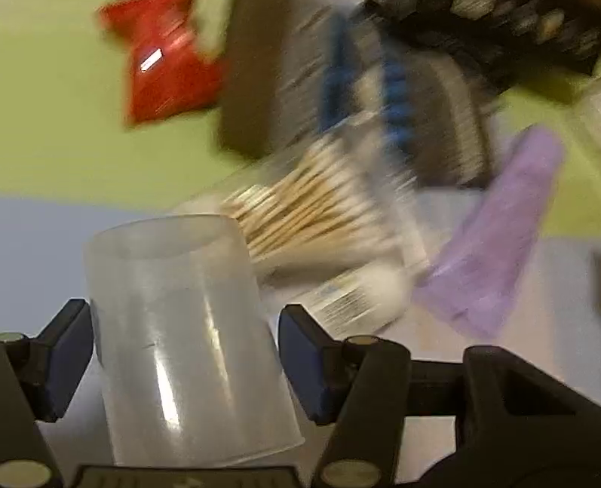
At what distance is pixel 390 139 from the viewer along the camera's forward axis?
25.0cm

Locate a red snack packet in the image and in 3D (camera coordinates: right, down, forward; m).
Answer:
[165,54], at (-0.059, -0.085, 0.236)

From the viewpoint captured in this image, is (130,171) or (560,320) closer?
(130,171)

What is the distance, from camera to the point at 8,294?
20.2 centimetres

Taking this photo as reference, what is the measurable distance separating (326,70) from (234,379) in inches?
6.25

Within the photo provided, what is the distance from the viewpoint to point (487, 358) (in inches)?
3.86

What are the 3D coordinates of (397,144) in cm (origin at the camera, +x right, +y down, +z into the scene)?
(4.5, -4.4, 25.0)

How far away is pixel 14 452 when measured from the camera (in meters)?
0.063

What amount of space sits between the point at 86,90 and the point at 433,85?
0.562ft

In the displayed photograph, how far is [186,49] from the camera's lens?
0.237 meters

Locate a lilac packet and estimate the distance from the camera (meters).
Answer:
(497, 243), 0.251 meters

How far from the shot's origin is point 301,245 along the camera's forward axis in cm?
21.6

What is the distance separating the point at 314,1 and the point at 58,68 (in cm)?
13.0

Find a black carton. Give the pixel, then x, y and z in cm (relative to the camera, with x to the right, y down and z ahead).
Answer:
[504, 1], at (11.6, -12.5, 27.0)

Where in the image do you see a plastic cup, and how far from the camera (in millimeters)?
(188, 341), 137 millimeters

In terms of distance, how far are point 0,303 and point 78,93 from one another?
0.108 metres

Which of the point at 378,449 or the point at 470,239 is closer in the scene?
the point at 378,449

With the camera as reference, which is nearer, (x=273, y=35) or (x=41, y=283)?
(x=41, y=283)

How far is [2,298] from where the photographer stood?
20.0cm

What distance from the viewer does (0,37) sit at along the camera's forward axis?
245 mm

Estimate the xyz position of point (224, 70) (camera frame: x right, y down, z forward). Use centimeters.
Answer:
(-3.2, -7.4, 23.2)

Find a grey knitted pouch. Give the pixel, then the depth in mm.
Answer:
(346, 92), 249 mm
